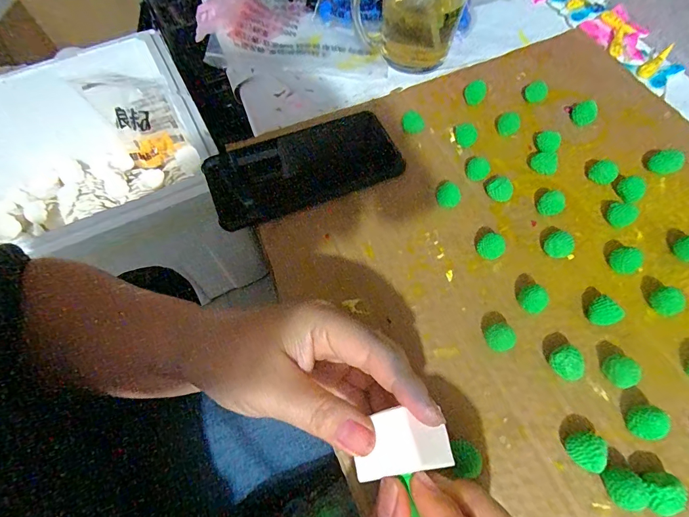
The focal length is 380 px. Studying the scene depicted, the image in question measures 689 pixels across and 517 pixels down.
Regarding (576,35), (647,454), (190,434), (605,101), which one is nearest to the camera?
(647,454)

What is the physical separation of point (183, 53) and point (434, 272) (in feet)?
2.46

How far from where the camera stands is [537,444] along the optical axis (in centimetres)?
22.9

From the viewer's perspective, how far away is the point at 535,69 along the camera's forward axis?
0.39 meters

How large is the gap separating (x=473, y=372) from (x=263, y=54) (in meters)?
0.38

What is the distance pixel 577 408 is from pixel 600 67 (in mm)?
341

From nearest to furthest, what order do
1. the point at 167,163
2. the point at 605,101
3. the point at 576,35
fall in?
the point at 605,101 < the point at 576,35 < the point at 167,163

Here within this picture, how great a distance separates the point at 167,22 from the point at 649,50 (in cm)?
75.7

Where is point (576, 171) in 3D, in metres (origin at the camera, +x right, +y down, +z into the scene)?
(0.202, -0.076, 0.328)

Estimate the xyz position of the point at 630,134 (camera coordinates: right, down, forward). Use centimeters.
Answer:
(26.3, -11.4, 34.7)

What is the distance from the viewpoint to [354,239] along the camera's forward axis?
30.1 cm

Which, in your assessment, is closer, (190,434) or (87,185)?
(190,434)

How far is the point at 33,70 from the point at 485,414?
0.89m

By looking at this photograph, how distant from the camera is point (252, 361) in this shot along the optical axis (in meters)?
0.18

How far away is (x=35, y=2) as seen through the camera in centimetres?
98.2

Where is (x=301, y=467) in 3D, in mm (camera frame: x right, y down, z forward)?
(-37, 179, 323)

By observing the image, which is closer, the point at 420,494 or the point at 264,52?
the point at 420,494

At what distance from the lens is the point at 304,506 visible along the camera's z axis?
0.959ft

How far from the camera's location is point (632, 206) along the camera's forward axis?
0.30m

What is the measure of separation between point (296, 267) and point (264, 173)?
88 mm

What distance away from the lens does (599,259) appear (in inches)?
11.40

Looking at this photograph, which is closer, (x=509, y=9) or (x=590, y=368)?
(x=590, y=368)

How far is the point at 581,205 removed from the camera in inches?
12.38
